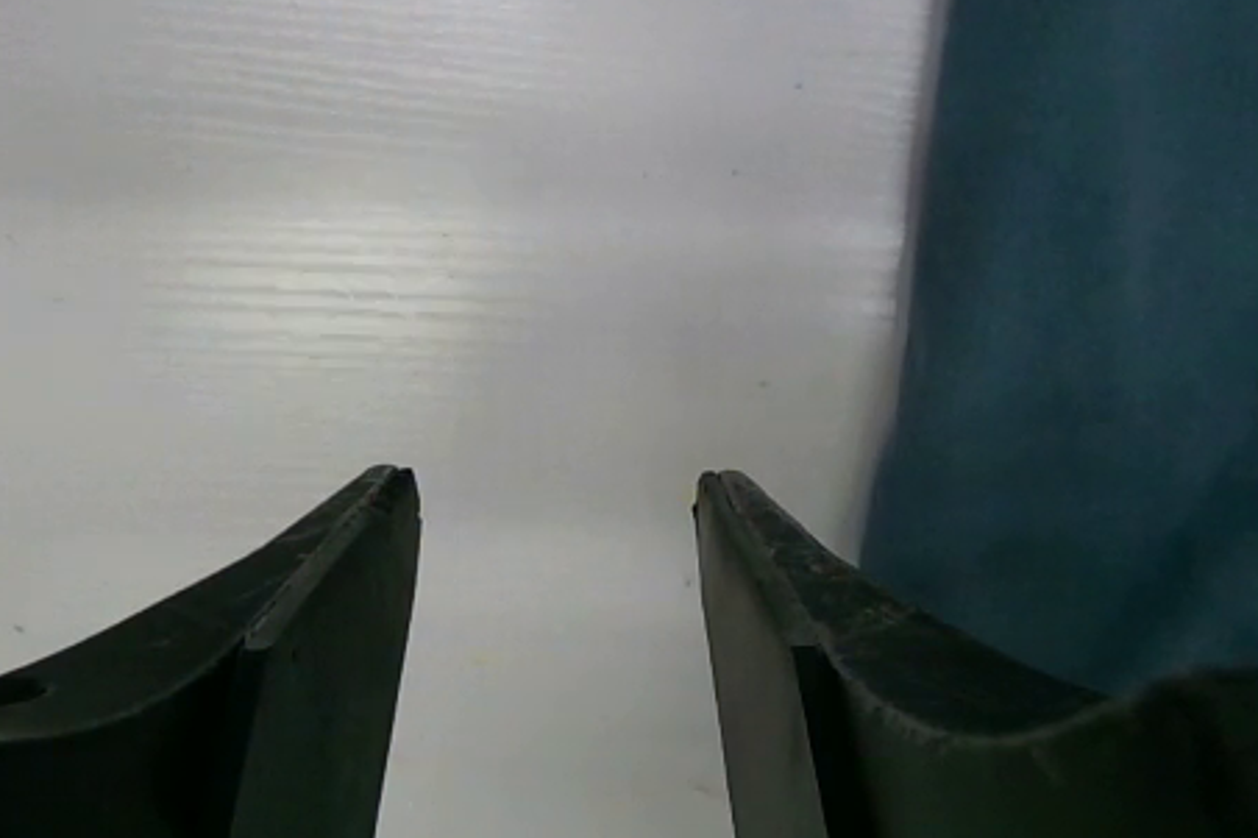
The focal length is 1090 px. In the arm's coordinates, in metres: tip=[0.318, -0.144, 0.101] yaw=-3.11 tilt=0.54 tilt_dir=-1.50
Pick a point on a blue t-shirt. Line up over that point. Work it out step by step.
Blue t-shirt: pixel (1200, 190)
Going straight down, the gripper lands at: (578, 305)
Offset right in the image: about 0.122 m
Offset up in the image: about 0.027 m
Image right, in the arm's axes = (cos(yaw), sin(yaw)) = (cos(-3.11), sin(-3.11)) = (-1.000, -0.032)
Image up, in the arm's axes = (-sin(yaw), cos(yaw)) = (0.032, -1.000)
Move = offset right * image right + offset up * image up = 0.122 * (-1.000, -0.032) + 0.027 * (0.032, -1.000) = (-0.121, -0.031) m
Target = tip + move = (0.318, -0.144) + (-0.121, -0.031) = (0.197, -0.175) m
Distance to move = sqrt((-0.121)^2 + (-0.031)^2) = 0.125 m
Already lined up (within 0.02 m)? 0.125 >= 0.02, so no
